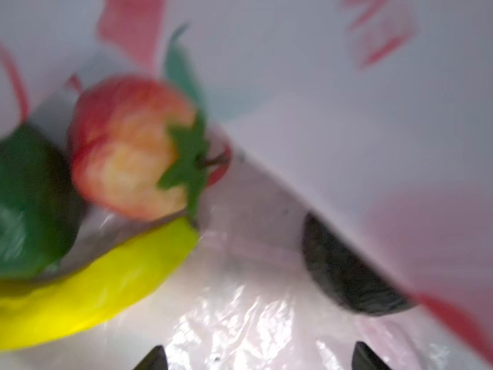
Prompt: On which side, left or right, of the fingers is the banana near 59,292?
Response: Going by the photo, left.

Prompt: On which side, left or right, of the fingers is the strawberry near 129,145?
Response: Going by the photo, left.

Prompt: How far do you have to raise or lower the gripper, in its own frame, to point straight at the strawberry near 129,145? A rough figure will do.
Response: Shift 0.07 m up.

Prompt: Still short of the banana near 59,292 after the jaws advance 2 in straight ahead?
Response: no

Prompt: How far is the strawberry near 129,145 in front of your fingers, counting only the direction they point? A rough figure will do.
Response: I'd say 0.03 m.

